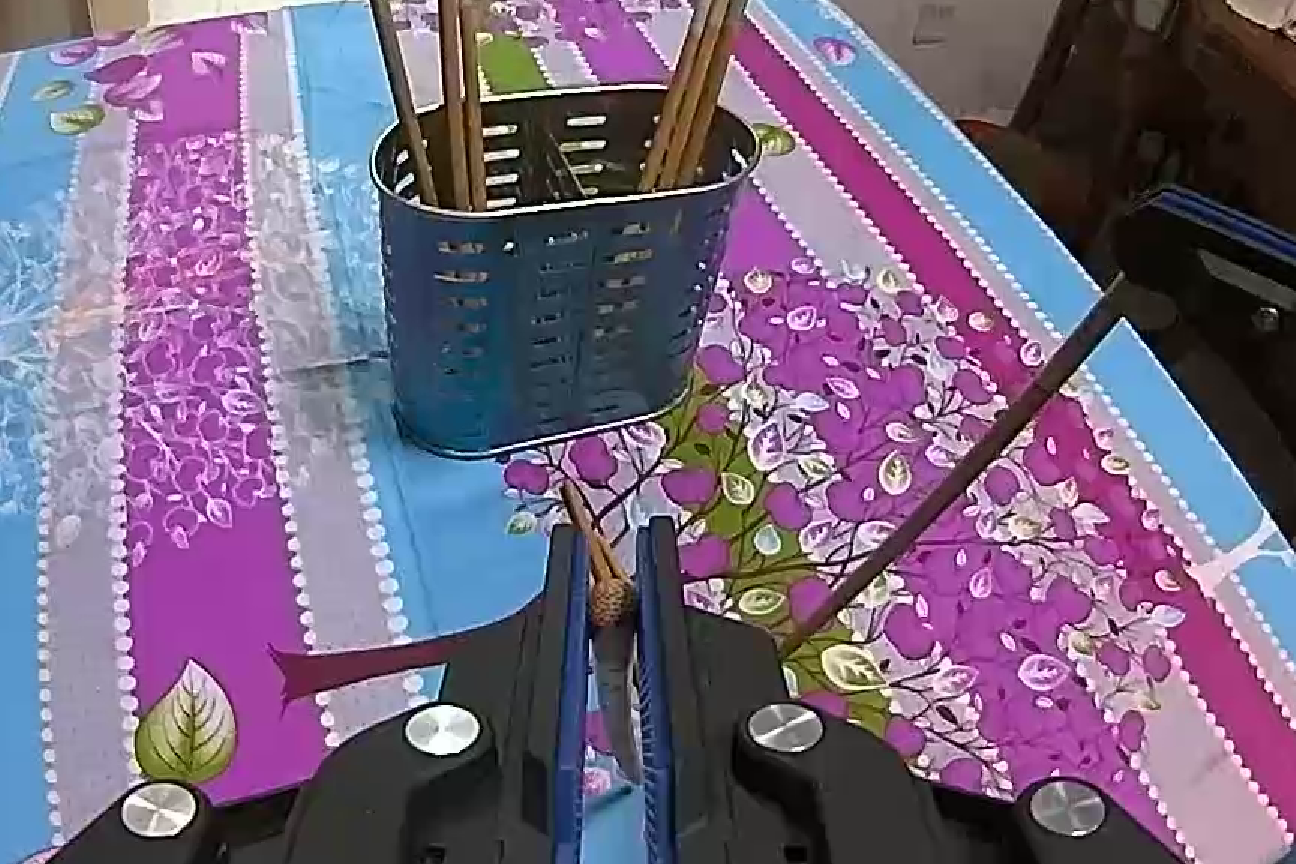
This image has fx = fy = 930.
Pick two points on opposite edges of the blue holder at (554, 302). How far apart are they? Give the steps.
True size ≈ 15.6 cm
Opposite edges: (558, 91), (592, 431)
Apparent size = √((592 − 558)² + (431 − 91)²) = 342 px
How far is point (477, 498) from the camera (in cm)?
40.1
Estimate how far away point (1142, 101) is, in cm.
169.0
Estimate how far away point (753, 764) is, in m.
0.08
